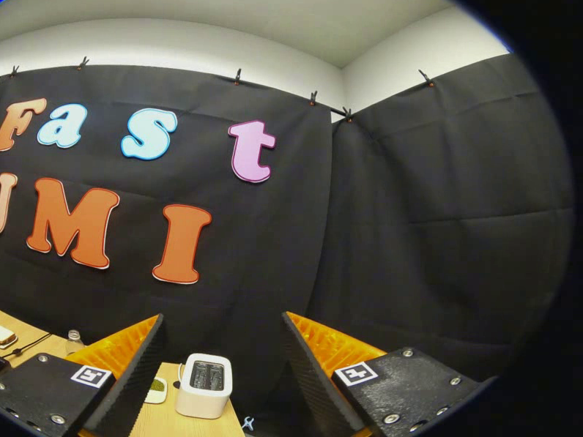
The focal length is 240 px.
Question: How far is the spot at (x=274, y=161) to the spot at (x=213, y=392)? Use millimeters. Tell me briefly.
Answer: Best guess: 938 millimeters.

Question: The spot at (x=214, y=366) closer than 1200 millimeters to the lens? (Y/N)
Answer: Y

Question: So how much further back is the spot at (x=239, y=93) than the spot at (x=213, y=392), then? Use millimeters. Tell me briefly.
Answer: The spot at (x=239, y=93) is farther by 570 millimeters.

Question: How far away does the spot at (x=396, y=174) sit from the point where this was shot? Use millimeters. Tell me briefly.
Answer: Somewhere near 778 millimeters.

